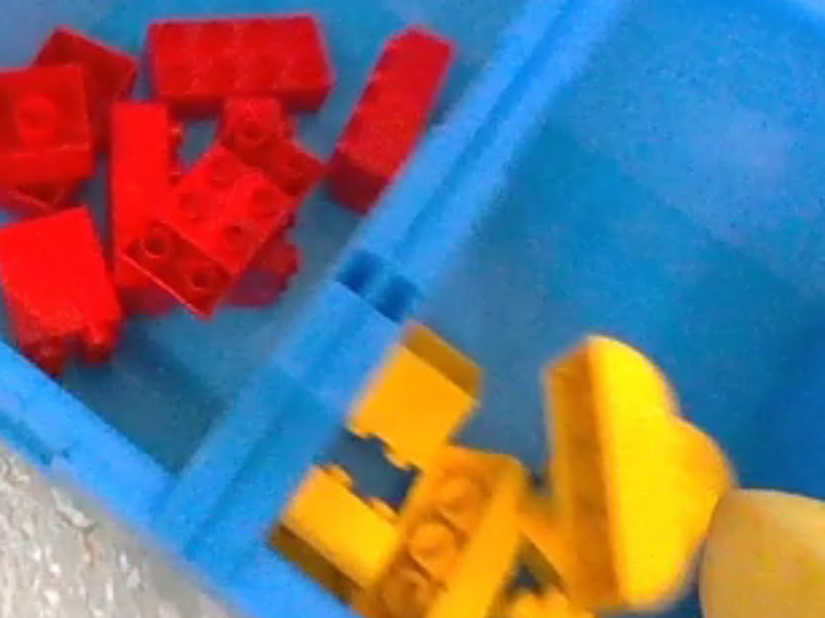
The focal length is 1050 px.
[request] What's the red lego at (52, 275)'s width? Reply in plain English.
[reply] 3.1 cm
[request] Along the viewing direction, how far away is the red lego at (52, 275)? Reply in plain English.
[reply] About 31.3 cm.
